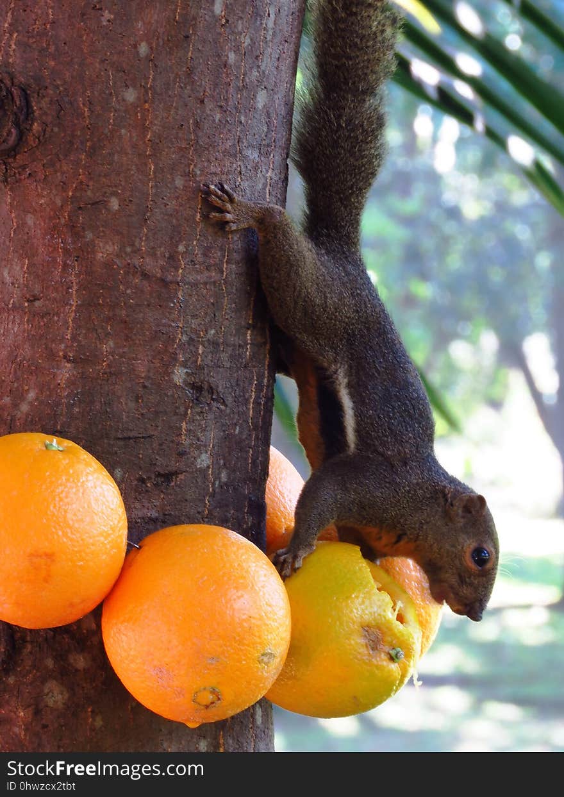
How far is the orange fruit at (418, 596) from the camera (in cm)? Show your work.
Edge pixels: (381, 558), (426, 653)
Actual size ≈ 4.7 cm
Size in the image = √((426 − 381)² + (653 − 558)²) = 105 px
Focal length ≈ 4340 px
Distance from the camera = focal length × actual size ÷ size in the image = 4340 × 4.7 ÷ 105 = 194.3 cm
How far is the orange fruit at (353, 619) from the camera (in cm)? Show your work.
Edge pixels: (340, 542), (340, 718)
Actual size ≈ 7.5 cm
Size in the image = 718 − 542 = 176 px
Distance from the camera = focal length × actual size ÷ size in the image = 4340 × 7.5 ÷ 176 = 184.9 cm
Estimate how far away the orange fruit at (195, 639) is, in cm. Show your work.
Edge pixels: (195, 524), (195, 728)
Actual size ≈ 8.5 cm
Size in the image = 728 − 524 = 204 px
Distance from the camera = focal length × actual size ÷ size in the image = 4340 × 8.5 ÷ 204 = 180.8 cm
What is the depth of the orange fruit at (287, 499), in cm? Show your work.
Edge pixels: (271, 446), (271, 559)
Actual size ≈ 5.1 cm
Size in the image = 559 − 446 = 113 px
Distance from the camera = focal length × actual size ÷ size in the image = 4340 × 5.1 ÷ 113 = 195.9 cm
